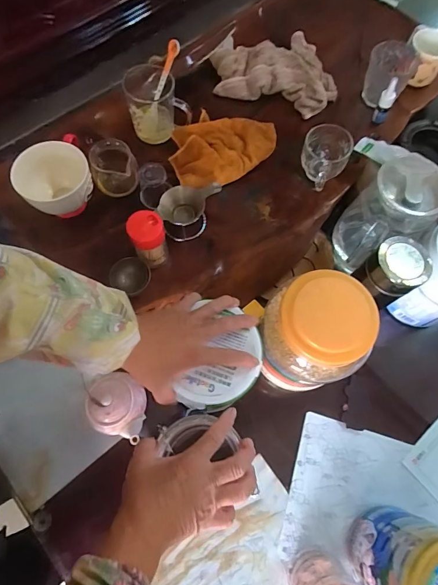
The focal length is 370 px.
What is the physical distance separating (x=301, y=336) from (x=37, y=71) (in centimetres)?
125.2

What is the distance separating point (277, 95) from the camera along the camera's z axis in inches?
28.39

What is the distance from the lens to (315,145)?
62.5 cm

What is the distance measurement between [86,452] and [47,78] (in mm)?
1169

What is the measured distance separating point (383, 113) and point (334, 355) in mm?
493

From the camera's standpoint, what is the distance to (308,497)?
561 millimetres

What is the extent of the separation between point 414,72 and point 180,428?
2.401ft

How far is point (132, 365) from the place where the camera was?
0.37 m

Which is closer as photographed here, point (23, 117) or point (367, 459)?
point (367, 459)

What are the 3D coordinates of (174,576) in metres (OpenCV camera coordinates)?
(-0.062, 0.397, 0.521)

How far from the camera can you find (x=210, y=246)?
2.009ft

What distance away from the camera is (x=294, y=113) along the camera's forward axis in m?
0.71

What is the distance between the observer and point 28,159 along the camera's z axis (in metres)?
0.56

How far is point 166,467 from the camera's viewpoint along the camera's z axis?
358 mm

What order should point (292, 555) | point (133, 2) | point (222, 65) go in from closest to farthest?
1. point (292, 555)
2. point (222, 65)
3. point (133, 2)

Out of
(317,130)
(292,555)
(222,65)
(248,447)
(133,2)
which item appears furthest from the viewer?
(133,2)

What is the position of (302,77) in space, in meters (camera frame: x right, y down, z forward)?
(0.162, -0.417, 0.701)

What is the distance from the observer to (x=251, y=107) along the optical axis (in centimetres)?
73.4

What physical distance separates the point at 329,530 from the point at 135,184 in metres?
0.62

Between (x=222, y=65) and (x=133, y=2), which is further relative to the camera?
(x=133, y=2)

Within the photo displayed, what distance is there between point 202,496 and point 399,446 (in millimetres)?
389

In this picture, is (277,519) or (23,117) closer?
(277,519)

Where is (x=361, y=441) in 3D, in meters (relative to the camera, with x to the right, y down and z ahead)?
(0.228, 0.239, 0.590)
